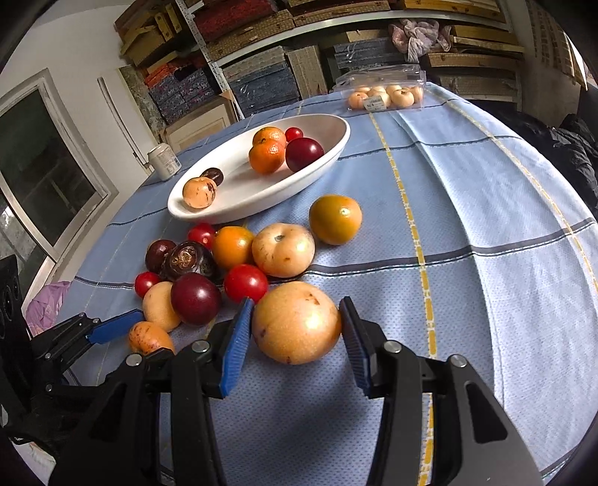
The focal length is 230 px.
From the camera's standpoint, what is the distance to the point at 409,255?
0.14 m

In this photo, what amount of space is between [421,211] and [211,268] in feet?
0.59

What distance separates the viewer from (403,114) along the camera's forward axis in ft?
1.01

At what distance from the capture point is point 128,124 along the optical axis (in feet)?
3.67

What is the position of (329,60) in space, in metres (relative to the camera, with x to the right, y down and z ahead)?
(0.208, -1.128, 1.044)

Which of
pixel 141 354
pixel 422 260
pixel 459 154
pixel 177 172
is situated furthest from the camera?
pixel 177 172

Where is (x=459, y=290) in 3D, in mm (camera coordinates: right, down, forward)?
(101, 27, 114)

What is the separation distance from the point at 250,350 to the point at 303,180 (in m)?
0.15

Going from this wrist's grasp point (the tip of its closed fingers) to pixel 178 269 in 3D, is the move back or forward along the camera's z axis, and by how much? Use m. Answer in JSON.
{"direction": "forward", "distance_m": 0.044}

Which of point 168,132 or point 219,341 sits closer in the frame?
point 219,341

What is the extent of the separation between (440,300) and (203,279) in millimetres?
159

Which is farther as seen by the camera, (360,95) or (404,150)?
(360,95)

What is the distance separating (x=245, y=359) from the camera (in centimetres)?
13.4

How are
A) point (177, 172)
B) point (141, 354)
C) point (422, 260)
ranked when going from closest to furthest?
point (141, 354) < point (422, 260) < point (177, 172)

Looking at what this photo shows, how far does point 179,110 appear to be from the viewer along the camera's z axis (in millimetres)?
1324

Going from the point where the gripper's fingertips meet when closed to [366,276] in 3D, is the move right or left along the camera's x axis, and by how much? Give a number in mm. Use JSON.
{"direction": "right", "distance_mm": 46}

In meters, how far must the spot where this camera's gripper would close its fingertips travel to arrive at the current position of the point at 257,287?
0.04

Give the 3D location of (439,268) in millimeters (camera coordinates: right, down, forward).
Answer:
(95, 15, 130)

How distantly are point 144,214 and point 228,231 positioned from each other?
347mm

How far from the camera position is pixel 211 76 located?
1.13 metres

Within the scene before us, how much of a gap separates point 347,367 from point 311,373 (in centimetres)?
2.0

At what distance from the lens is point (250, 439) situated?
96 millimetres

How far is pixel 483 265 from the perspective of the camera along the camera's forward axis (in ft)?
0.38

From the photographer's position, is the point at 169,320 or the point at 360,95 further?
the point at 360,95

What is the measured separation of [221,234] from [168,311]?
78mm

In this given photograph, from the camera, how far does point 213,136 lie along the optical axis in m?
0.62

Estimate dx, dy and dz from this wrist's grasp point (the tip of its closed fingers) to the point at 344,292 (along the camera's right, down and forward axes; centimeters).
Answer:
(3.1, -0.6, 1.6)
